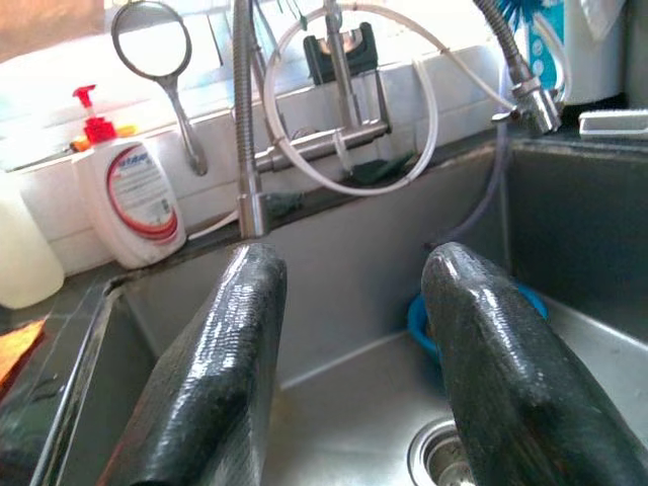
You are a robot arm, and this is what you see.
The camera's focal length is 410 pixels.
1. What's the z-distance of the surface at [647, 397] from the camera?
About 40.8 cm.
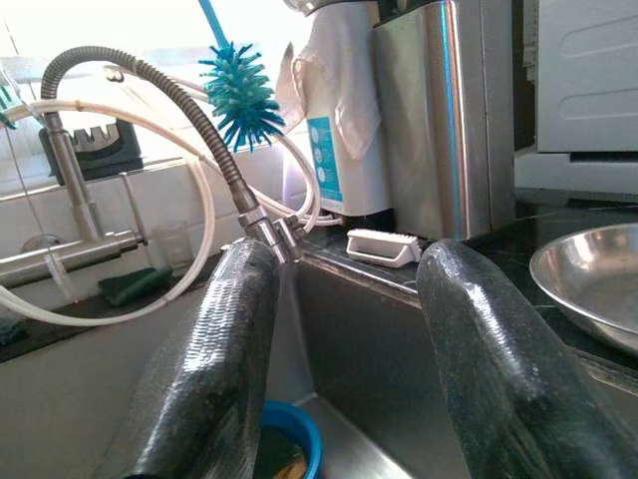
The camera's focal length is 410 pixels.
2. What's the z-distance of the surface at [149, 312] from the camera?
About 41.0 cm.
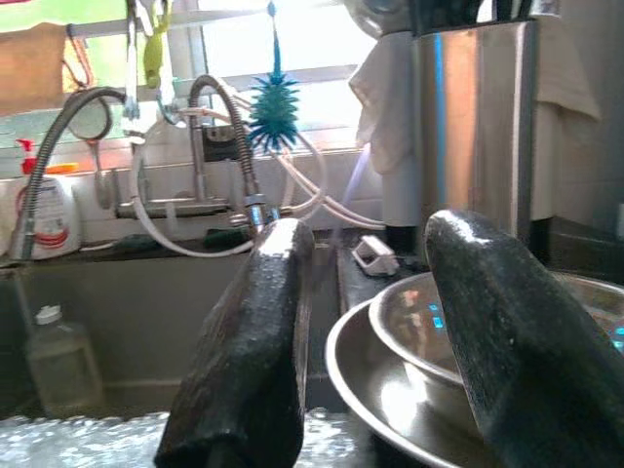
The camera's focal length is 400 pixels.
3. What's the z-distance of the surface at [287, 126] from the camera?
About 43.2 cm.
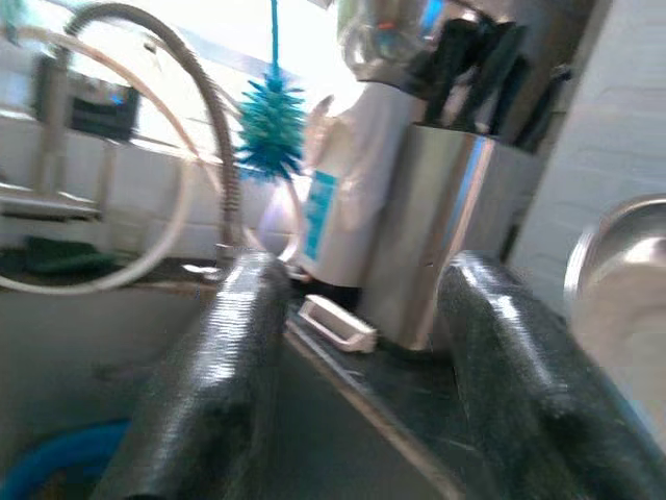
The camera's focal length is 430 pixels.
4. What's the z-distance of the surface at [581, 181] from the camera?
About 58.8 cm.
